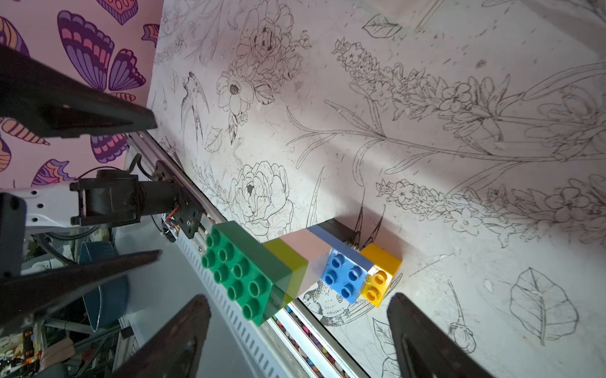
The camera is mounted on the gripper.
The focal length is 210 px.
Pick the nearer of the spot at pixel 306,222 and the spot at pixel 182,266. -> spot at pixel 306,222
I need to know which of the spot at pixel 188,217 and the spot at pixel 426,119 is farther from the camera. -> spot at pixel 188,217
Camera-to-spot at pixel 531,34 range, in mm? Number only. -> 155
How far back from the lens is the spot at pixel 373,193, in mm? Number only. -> 222
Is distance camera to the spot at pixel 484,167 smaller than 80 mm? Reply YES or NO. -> NO
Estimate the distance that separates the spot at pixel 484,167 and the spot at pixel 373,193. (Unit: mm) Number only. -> 89
